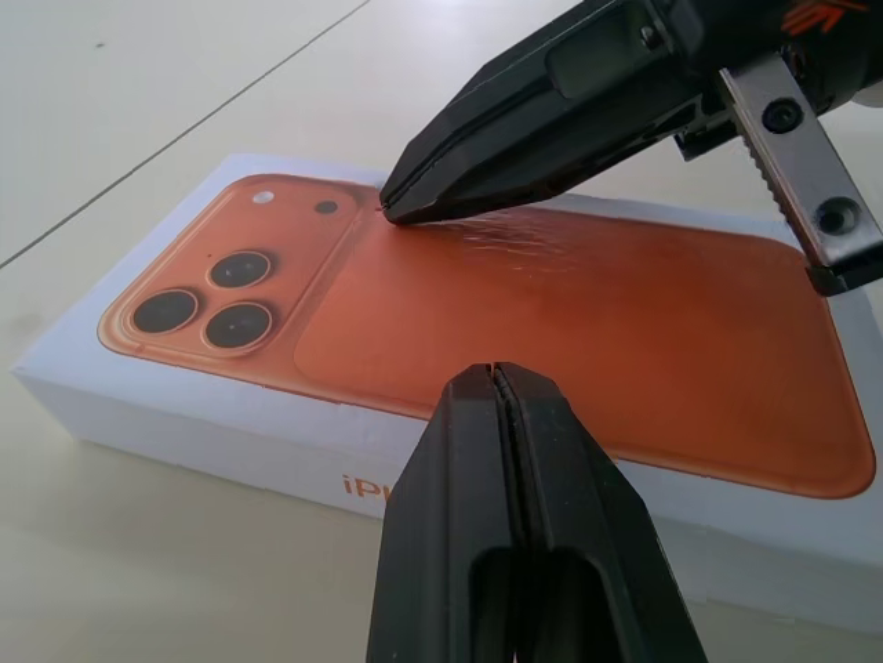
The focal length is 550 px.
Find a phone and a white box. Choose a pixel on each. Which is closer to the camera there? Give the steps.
Phone: at (388, 307), depth: about 12.7 cm
White box: at (795, 555), depth: about 9.0 cm
Comparison: 9.0 < 12.7
Closer: white box
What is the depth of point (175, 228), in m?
0.152
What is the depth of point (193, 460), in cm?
12.3
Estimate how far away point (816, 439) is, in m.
0.099
